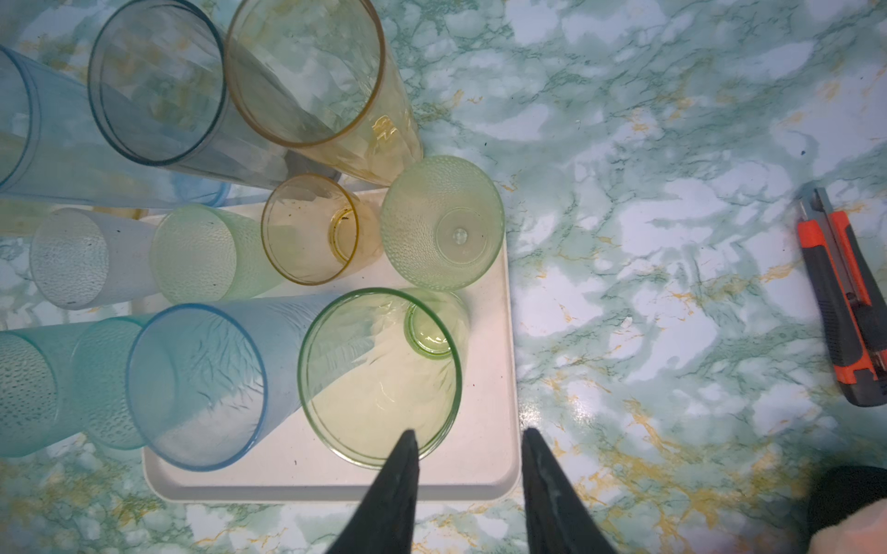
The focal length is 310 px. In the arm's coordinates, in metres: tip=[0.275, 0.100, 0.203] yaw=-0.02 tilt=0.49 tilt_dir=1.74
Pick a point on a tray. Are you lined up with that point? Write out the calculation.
Tray: pixel (291, 470)
Going straight down, the gripper lands at: (486, 330)
Offset right in the image ≈ -0.195 m
Offset up in the image ≈ -0.133 m
Image right, in the arm's axes = (cos(yaw), sin(yaw)) = (cos(-0.02), sin(-0.02)) = (1.000, -0.020)
Image up, in the arm's axes = (-sin(yaw), cos(yaw)) = (0.020, 1.000)
Move = offset right × image right + offset up × image up = -0.195 × (1.000, -0.020) + (-0.133) × (0.020, 1.000) = (-0.198, -0.129) m
Target = tip + move = (0.275, 0.100) + (-0.198, -0.129) = (0.077, -0.029) m
Distance to move = √((-0.198)² + (-0.129)²) = 0.236 m
Lined up (within 0.02 m)? 0.236 ≥ 0.02, so no
